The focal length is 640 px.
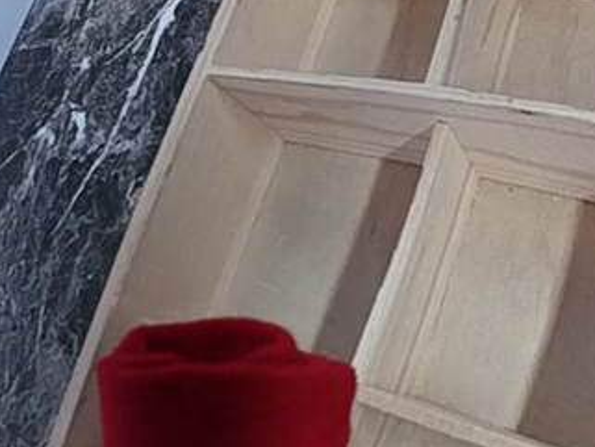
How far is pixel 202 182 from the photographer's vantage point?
0.202 metres

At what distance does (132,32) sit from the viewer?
0.308 metres

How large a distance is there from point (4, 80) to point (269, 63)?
8.68 inches

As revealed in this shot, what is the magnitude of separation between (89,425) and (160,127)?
0.464 feet

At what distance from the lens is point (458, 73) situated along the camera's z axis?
16.4cm

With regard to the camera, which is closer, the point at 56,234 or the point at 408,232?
the point at 408,232

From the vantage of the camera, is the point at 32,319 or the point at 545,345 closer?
the point at 545,345

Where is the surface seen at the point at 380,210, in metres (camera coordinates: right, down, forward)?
(0.027, -0.004, 0.208)

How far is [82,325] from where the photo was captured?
25.6 centimetres

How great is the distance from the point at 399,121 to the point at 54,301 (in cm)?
17.8

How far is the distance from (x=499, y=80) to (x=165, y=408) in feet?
0.546

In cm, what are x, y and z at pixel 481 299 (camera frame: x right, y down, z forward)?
(5.4, 2.2, 18.2)

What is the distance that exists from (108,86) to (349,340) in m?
0.183

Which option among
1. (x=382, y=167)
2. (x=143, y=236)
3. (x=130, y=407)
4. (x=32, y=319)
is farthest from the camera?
(x=32, y=319)

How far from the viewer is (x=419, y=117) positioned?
0.555 ft

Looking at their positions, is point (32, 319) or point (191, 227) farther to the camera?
point (32, 319)

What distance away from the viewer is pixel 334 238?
0.212 m

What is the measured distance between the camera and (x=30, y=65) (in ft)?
1.131

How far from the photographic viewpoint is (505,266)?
7.18 inches

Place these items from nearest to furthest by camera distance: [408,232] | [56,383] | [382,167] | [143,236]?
[408,232] < [143,236] < [382,167] < [56,383]

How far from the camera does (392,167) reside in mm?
211

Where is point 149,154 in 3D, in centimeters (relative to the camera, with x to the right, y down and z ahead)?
(-6.4, -3.0, 27.1)

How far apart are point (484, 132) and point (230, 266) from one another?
0.335ft
